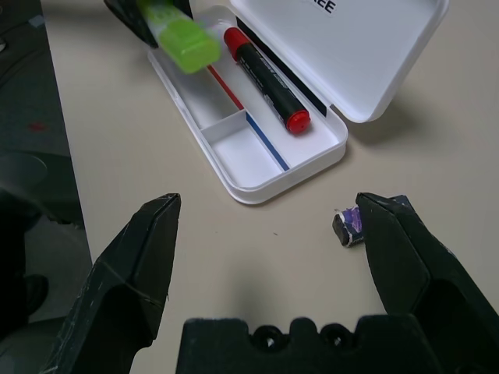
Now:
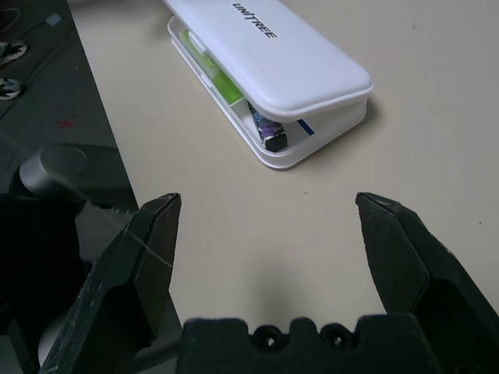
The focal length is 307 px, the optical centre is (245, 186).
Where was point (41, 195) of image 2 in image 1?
out of view
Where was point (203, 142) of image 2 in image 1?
[170, 168]
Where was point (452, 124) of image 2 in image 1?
[429, 172]
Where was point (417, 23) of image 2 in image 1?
hidden
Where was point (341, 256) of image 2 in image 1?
[309, 308]
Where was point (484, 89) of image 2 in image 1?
[460, 141]
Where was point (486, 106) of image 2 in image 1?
[462, 157]
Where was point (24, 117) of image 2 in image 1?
out of view
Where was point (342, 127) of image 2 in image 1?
[319, 165]
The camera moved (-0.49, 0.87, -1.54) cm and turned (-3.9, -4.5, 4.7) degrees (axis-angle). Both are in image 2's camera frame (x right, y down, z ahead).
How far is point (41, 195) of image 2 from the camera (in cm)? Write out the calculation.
Same point in image 1: out of view, so can't triangulate
Depth by eye ≈ 40.0 cm
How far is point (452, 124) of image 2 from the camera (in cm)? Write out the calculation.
Same point in image 1: (429, 172)
Lens distortion: small
Corrected for the turn = (429, 172) rotated by (3.9, 4.5, -4.7) degrees = (462, 133)
Shift in x = 462 - 452 = 10 px
Pixels from centre = 462 - 245 = 217 px
Depth = (focal length · move right - pixels from centre · move ahead) / shift = (307 · (-0.49) - 217 · (-1.54)) / 10 = (-150.43 - (-334.18)) / 10 = 183.75 / 10 = 18.4 cm
